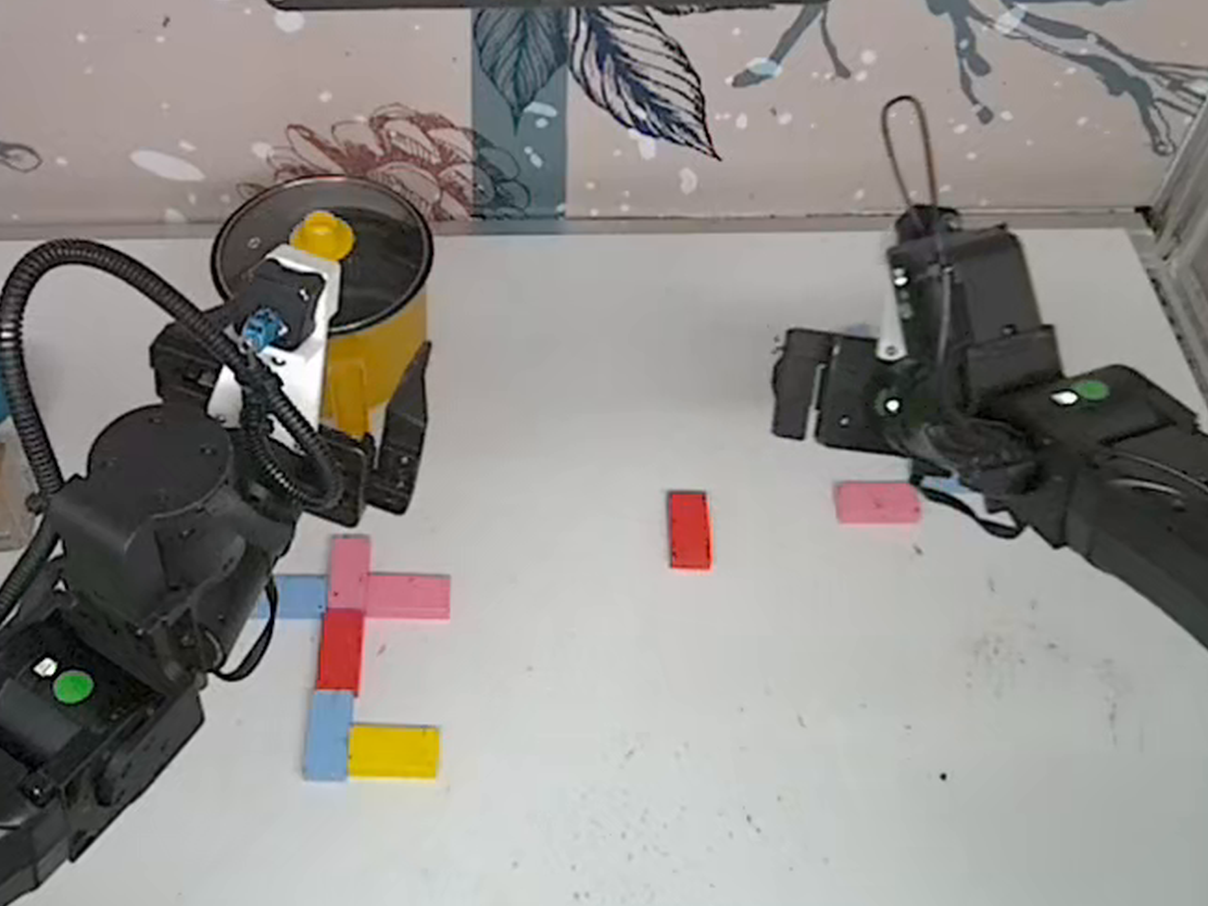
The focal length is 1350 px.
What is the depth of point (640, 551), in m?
1.017
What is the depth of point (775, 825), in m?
0.886
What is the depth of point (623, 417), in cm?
107.7
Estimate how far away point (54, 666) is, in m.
0.547
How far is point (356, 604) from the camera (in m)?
0.979
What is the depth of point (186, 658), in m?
0.585
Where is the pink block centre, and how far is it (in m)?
(388, 597), 0.986 m
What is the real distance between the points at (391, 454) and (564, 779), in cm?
36.4
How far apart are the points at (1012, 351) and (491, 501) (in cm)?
48.5
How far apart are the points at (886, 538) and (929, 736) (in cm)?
15.4
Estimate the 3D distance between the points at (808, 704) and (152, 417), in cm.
57.8
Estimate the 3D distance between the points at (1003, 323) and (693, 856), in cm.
41.5
